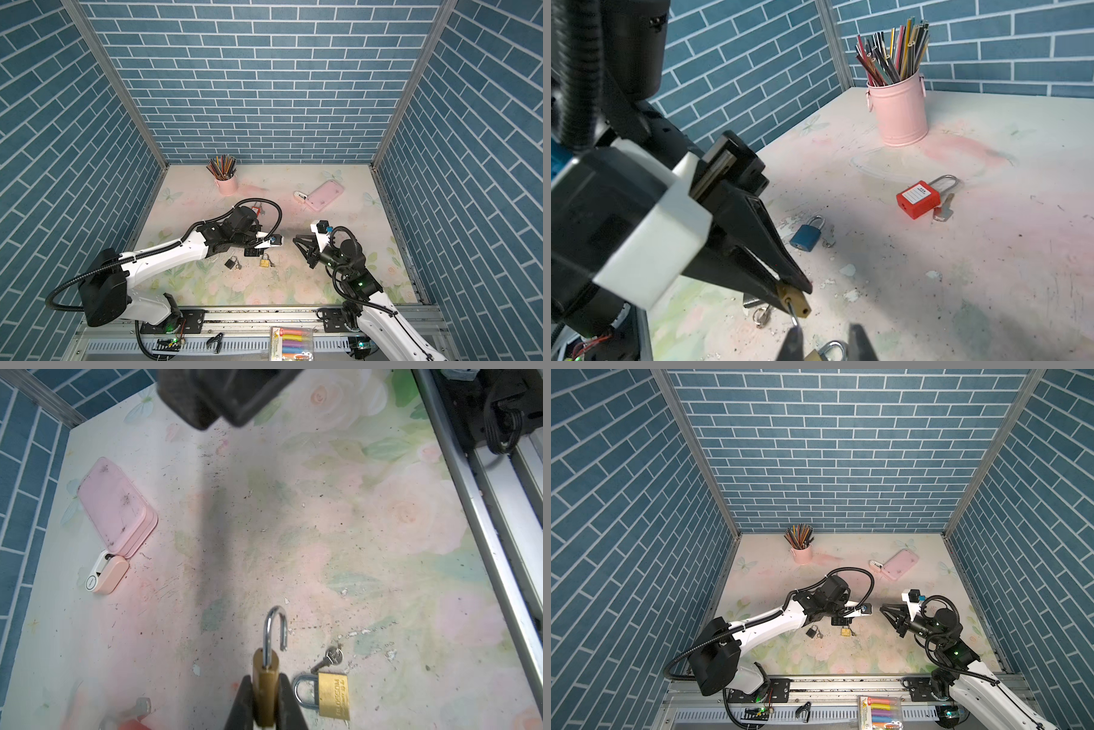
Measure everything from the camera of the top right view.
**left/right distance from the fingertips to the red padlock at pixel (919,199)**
My estimate is 5.4 in right.

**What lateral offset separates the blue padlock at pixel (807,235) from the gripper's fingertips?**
Around 0.7 in left.

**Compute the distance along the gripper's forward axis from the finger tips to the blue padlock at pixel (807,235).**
That'd be 11.0 in.

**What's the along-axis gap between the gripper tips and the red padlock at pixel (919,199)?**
10.6 in more.

